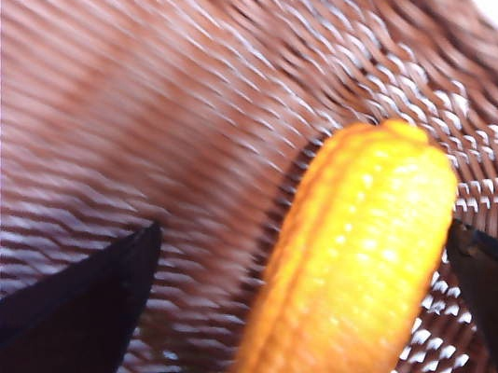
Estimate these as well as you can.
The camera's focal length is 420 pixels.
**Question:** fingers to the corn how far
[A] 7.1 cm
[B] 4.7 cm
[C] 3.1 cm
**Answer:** [B]

